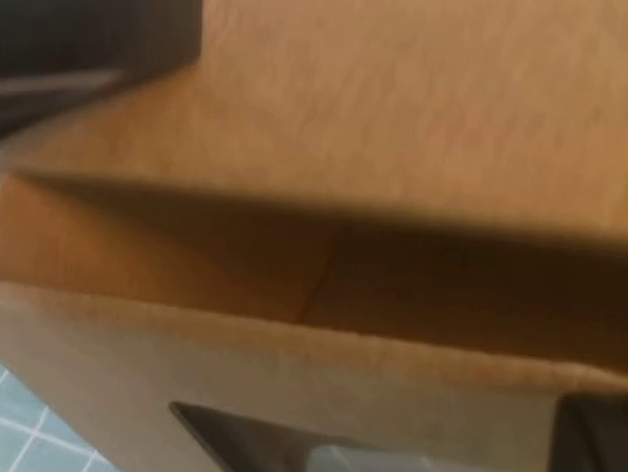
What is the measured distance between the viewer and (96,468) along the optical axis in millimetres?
511

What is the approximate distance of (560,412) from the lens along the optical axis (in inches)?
4.46

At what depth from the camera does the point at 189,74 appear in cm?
18.9

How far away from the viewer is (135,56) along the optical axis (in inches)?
7.11

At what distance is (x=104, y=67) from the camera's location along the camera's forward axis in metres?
0.18
